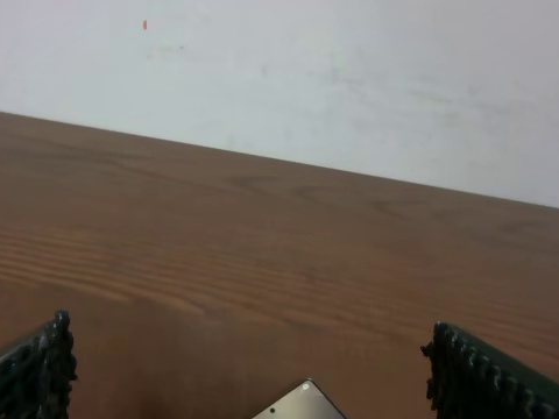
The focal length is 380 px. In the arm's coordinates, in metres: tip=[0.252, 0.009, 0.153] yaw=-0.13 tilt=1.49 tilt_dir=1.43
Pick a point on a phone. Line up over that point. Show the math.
Phone: at (298, 399)
Where the gripper would land: below the image
Error right in the image ~ 0.054 m
Error up in the image ~ 0.090 m
Image right, in the arm's axes = (cos(yaw), sin(yaw)) = (cos(-0.13), sin(-0.13)) = (0.992, -0.130)
Image up, in the arm's axes = (-sin(yaw), cos(yaw)) = (0.130, 0.992)
Move = error right * image right + error up * image up = 0.054 * (0.992, -0.130) + 0.090 * (0.130, 0.992) = (0.065, 0.082) m
Goal = tip + move = (0.252, 0.009) + (0.065, 0.082) = (0.317, 0.091) m
Distance to move = sqrt(0.065**2 + 0.082**2) = 0.105 m
Already lined up (within 0.02 m)? 0.105 >= 0.02, so no
